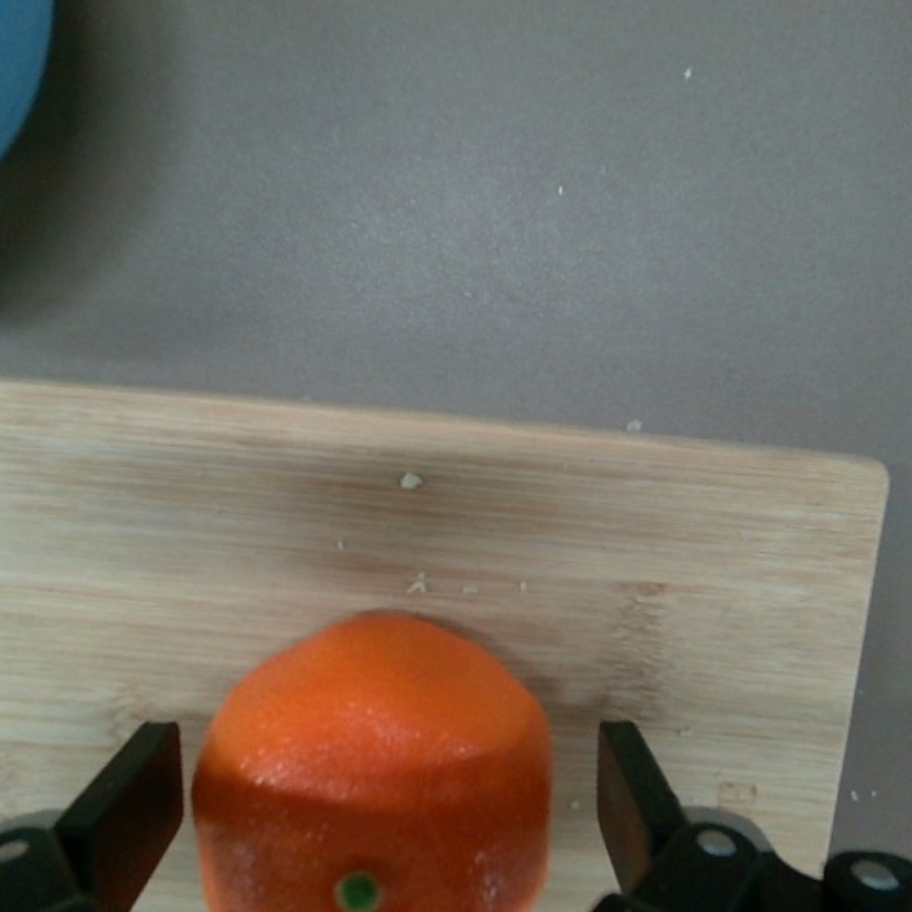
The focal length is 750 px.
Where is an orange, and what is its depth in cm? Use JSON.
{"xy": [374, 776], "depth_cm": 13.0}
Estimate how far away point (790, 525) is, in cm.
17.7
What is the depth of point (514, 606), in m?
0.179
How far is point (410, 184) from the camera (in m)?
0.179
